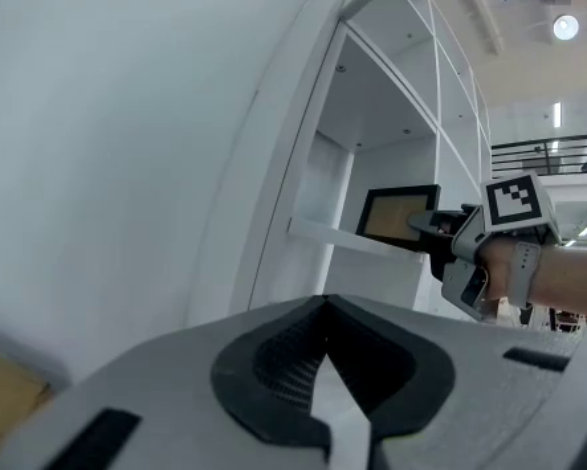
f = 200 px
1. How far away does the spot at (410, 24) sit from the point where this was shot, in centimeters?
28 cm
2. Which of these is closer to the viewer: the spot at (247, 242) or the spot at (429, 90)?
the spot at (247, 242)
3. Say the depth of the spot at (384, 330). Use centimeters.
7 cm
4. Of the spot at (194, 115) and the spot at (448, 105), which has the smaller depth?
the spot at (194, 115)
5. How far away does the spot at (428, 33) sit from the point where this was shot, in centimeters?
28 cm
